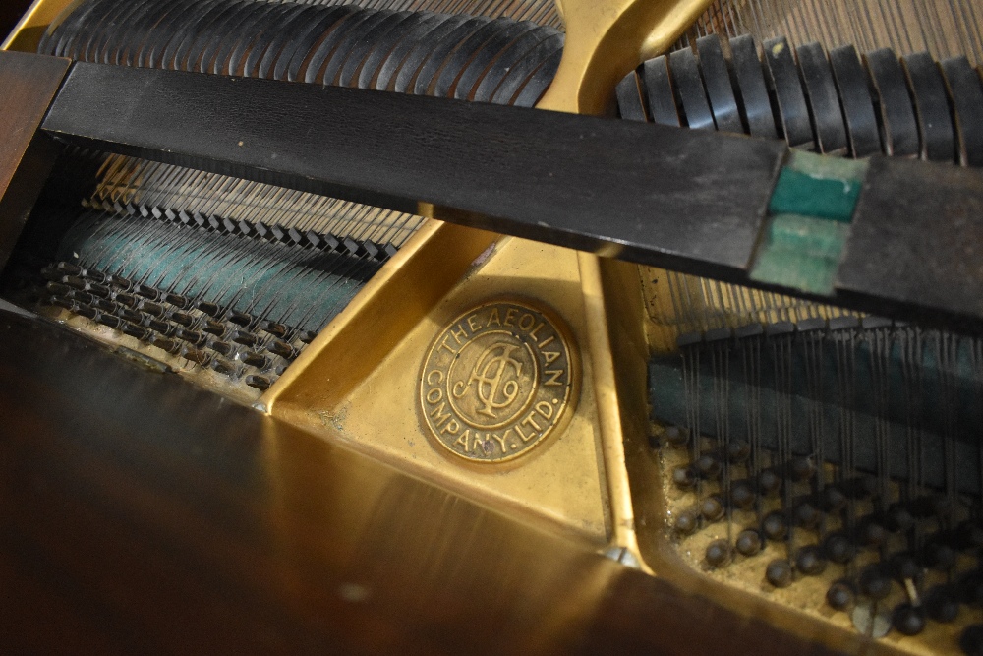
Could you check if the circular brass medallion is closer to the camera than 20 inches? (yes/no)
no
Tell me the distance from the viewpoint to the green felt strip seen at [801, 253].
18.3 inches
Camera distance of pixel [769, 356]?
24.5 inches
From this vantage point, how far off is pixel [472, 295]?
27.3 inches
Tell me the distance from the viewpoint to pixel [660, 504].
24.2 inches
